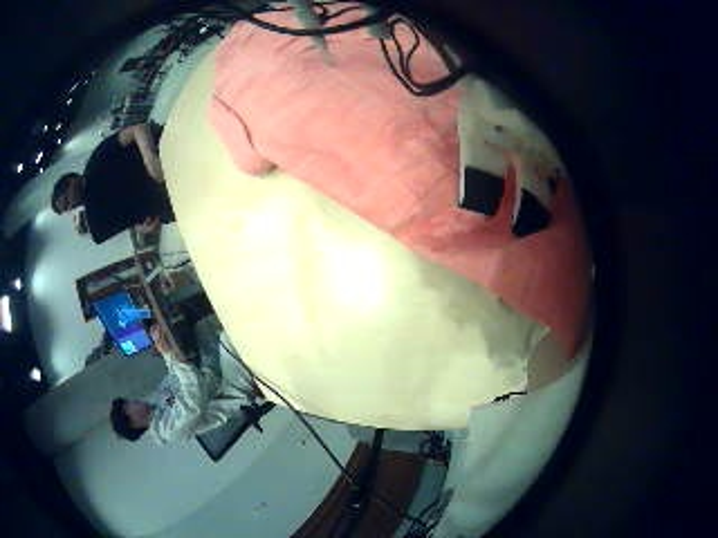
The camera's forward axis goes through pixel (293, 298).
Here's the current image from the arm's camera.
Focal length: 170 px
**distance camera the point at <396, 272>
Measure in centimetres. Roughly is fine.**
approx. 12 centimetres

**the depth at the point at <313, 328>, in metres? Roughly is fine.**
approx. 0.19 metres

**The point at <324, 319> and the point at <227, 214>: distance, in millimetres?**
approx. 183 millimetres

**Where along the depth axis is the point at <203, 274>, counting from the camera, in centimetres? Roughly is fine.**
approx. 31 centimetres

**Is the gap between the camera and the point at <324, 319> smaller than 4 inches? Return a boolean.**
false

